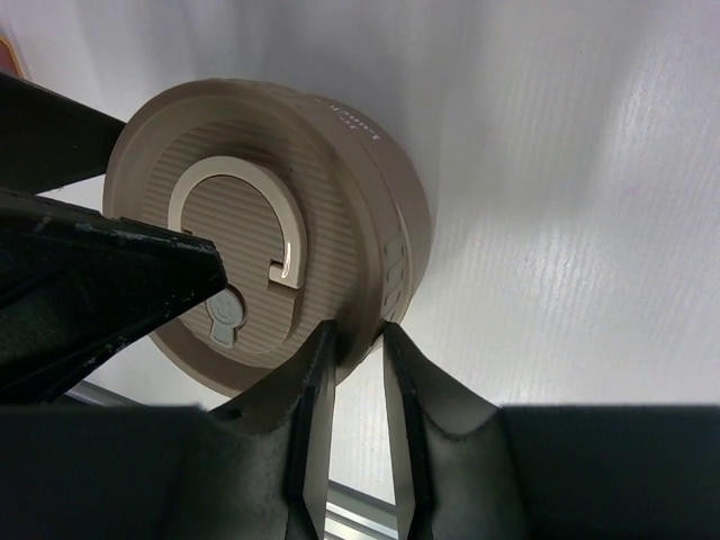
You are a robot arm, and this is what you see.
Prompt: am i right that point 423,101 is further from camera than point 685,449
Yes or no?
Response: yes

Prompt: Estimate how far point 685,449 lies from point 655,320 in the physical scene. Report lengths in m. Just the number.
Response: 0.169

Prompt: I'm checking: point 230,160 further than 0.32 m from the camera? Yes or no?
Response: no

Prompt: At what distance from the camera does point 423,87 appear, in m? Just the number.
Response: 0.169

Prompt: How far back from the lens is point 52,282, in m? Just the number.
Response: 0.084

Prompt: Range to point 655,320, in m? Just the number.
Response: 0.174

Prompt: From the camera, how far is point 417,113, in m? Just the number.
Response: 0.174

